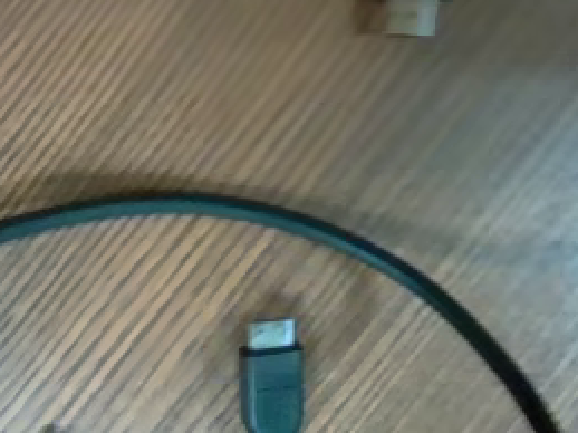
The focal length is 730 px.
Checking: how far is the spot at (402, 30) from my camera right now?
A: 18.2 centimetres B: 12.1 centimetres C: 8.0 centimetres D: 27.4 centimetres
A

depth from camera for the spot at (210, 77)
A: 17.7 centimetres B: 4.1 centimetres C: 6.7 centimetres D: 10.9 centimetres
A

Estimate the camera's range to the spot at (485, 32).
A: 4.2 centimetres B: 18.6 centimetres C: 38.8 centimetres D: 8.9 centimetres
B

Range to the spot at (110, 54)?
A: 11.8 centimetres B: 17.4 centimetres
B

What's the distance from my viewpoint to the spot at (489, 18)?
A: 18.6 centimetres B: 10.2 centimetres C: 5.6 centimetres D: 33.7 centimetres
A

